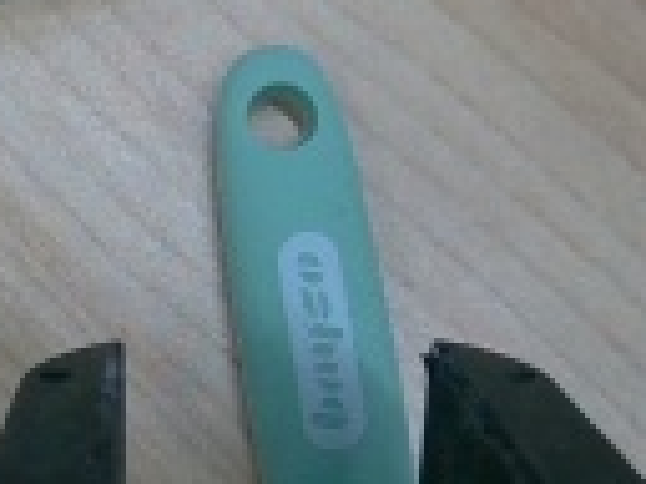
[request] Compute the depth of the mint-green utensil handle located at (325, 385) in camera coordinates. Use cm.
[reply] 12.3 cm
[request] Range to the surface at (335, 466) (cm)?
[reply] 12.2 cm
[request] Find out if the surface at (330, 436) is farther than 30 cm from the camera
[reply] no
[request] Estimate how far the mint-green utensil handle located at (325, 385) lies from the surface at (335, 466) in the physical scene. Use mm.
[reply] 9 mm
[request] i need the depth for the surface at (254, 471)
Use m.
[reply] 0.128 m
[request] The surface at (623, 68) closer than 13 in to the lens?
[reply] yes
